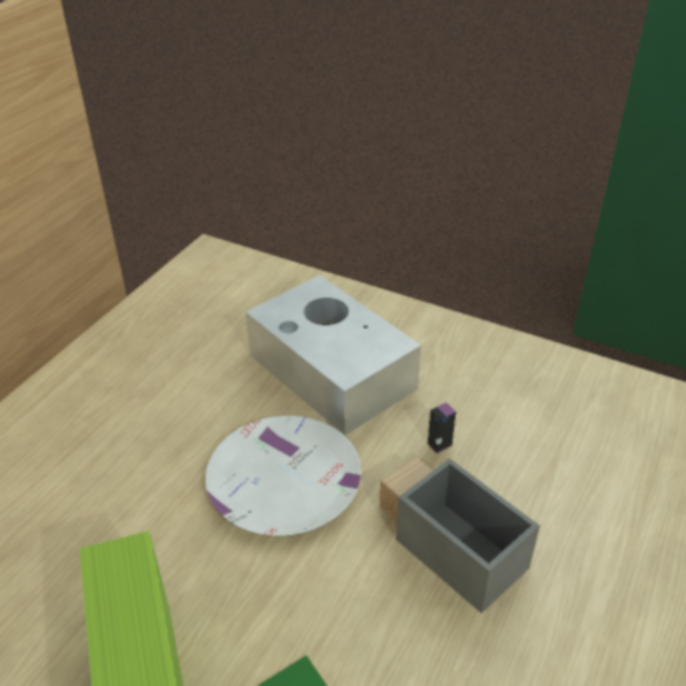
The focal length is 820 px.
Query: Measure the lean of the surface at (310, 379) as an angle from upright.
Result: 0 deg.
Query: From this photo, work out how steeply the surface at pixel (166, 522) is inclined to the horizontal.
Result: 0 deg.
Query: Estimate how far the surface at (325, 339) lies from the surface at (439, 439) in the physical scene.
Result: 171 mm.
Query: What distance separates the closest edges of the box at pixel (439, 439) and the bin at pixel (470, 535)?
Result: 63 mm.
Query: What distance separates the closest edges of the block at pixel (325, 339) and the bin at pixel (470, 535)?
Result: 135 mm.
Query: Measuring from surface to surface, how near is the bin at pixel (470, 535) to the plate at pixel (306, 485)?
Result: 56 mm.
